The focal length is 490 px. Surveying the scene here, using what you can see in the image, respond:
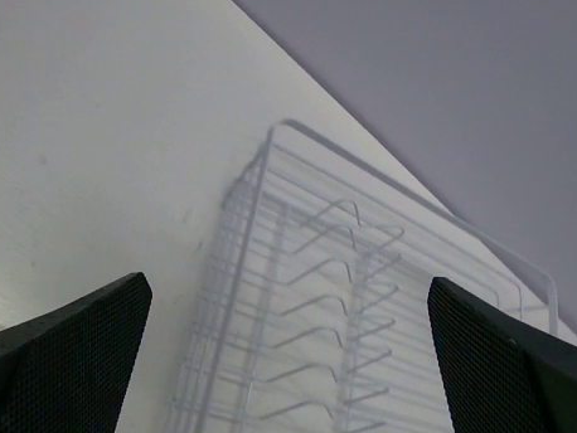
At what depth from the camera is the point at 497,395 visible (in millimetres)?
94

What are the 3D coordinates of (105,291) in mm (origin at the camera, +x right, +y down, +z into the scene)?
(-47, 19, 128)

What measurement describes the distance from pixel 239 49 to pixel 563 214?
1.470ft

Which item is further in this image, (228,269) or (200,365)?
(228,269)

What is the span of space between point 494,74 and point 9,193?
46.0 centimetres

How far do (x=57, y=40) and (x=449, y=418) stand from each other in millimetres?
556

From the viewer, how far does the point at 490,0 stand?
17.73 inches

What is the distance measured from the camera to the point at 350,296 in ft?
1.722

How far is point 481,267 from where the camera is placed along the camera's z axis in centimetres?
67.1

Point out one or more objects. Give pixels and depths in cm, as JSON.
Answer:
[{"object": "rack", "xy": [333, 348], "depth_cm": 49.3}]

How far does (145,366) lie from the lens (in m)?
0.388

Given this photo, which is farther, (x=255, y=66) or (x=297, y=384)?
(x=255, y=66)

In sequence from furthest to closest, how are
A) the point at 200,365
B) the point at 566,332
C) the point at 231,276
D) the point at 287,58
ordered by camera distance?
1. the point at 566,332
2. the point at 287,58
3. the point at 231,276
4. the point at 200,365

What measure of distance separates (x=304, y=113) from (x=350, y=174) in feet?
0.289

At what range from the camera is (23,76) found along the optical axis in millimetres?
396

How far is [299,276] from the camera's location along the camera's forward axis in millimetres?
492

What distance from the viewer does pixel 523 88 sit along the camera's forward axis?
1.656 ft

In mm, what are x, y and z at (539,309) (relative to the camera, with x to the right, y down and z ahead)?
(383, 141, 732)
